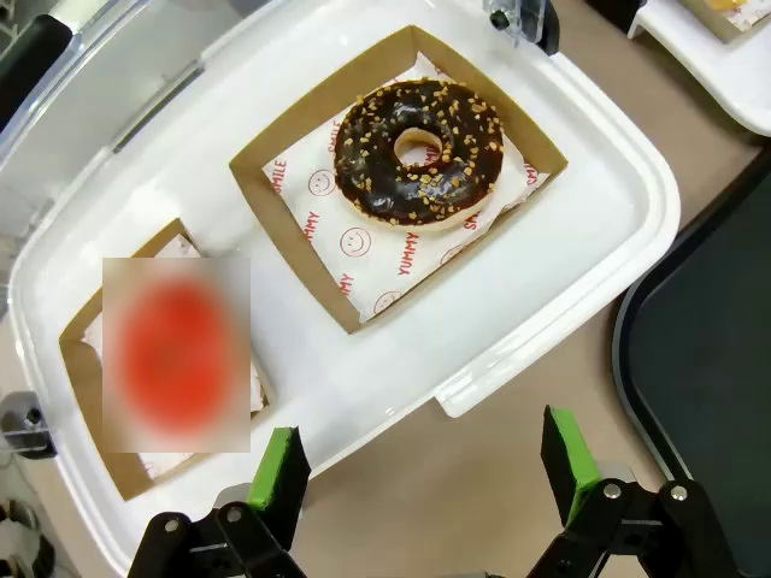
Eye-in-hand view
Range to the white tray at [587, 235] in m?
The white tray at [587, 235] sits about 0.222 m away.
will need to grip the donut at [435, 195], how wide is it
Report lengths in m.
Something like 0.089 m.
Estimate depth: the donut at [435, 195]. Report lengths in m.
Roughly 0.212 m.
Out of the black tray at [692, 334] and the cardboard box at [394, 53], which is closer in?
The black tray is in front.
